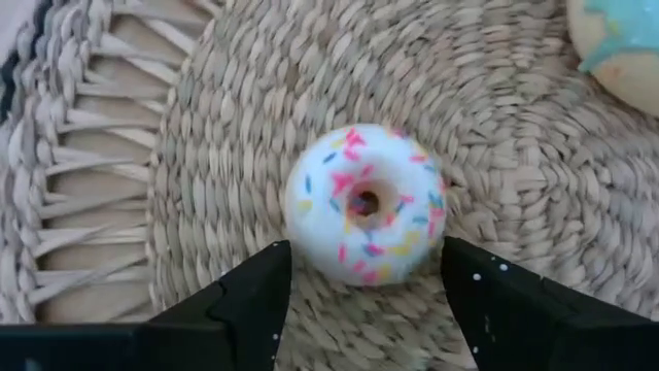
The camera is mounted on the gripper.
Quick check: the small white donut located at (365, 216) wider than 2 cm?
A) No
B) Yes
B) Yes
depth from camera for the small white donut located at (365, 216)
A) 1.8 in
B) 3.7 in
B) 3.7 in
